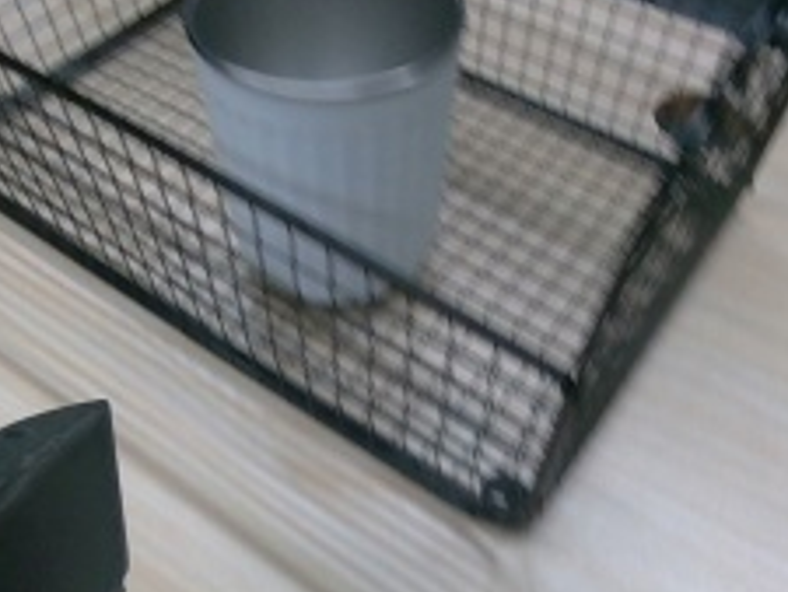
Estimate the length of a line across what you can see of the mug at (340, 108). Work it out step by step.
Actual size ≈ 8.1 cm
Edges: (202, 93), (450, 121)
Size in the image = √((450 − 202)² + (121 − 93)²) = 250 px
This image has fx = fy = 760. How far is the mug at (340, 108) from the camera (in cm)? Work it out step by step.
Distance from the camera = focal length × actual size / size in the image = 760 × 8.1 / 250 = 24.6 cm
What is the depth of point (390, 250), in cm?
28.4
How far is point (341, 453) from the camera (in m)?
0.273
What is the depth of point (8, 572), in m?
0.064
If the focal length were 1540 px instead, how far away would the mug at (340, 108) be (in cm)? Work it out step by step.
Distance from the camera = focal length × actual size / size in the image = 1540 × 8.1 / 250 = 49.9 cm
